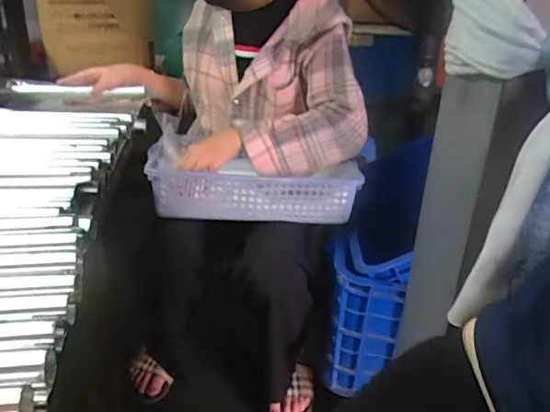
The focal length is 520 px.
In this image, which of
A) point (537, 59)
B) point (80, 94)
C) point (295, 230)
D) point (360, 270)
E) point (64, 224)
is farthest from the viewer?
point (80, 94)

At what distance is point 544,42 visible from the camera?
295 millimetres

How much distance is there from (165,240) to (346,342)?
0.355 meters

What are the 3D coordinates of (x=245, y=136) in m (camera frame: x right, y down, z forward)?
(-0.051, -0.119, 0.897)

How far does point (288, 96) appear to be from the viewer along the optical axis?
0.976 meters

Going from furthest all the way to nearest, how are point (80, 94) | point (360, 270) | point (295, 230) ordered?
point (80, 94) → point (295, 230) → point (360, 270)

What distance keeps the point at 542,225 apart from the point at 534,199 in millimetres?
20

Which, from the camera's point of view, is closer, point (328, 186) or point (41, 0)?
point (328, 186)

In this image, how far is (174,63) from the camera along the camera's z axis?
1.994 metres

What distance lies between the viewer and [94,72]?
3.530 feet

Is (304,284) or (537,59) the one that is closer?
(537,59)

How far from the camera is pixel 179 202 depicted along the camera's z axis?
33.84 inches

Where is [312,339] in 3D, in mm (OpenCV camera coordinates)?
(79, 282, 1101)

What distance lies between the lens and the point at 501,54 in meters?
0.314

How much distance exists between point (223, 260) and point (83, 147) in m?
0.305

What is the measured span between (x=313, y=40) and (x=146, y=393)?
752 mm

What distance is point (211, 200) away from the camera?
860 mm

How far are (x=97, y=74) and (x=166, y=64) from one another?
3.155ft

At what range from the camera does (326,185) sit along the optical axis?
2.811 feet

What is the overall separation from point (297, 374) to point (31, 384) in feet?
2.516

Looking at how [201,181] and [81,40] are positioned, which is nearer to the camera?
[201,181]

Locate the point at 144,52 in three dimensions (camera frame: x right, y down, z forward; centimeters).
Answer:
(-34.8, -41.0, 139.7)

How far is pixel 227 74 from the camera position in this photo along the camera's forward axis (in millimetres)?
1015
